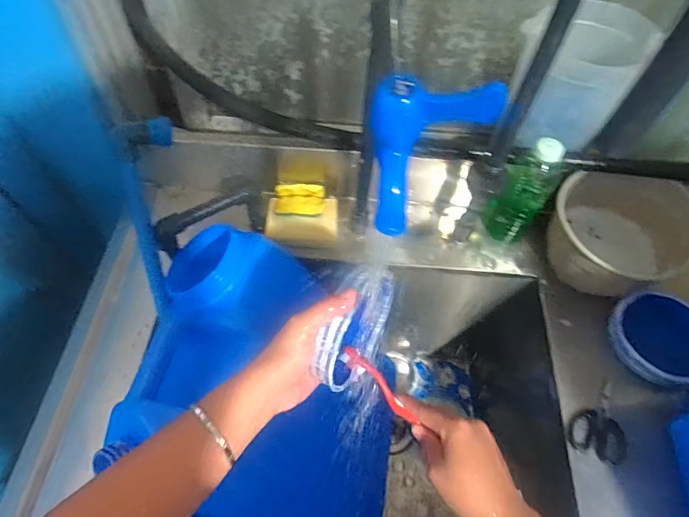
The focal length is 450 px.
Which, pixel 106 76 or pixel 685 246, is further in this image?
pixel 106 76

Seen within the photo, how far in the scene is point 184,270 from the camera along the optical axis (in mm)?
591

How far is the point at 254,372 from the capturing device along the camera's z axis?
0.365 metres

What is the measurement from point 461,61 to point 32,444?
74.6 centimetres

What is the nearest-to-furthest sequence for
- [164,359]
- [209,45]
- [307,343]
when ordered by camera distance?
[307,343] < [164,359] < [209,45]

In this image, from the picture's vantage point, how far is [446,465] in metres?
0.404

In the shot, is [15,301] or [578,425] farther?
[15,301]

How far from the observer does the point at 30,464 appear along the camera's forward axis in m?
0.502

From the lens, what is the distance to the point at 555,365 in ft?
1.899

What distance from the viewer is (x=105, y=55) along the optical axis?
63.3 cm

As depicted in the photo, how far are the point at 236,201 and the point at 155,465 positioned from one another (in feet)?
1.209

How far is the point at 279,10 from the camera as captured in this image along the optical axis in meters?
0.616

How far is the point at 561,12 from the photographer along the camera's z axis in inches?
14.60

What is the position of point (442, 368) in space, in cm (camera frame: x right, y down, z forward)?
(20.4, 23.0, 93.7)

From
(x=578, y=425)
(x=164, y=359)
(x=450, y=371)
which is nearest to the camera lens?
(x=164, y=359)

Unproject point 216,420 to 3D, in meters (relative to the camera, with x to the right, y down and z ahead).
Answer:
(-0.100, 0.126, 0.345)

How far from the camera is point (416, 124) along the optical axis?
24.9 cm

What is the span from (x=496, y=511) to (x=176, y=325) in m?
0.364

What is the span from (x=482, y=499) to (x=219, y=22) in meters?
0.671

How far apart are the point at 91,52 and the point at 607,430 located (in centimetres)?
81.6

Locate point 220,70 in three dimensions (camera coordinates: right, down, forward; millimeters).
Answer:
(-197, -296, 702)

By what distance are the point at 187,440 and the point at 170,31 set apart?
59.0cm

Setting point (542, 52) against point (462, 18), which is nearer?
point (542, 52)
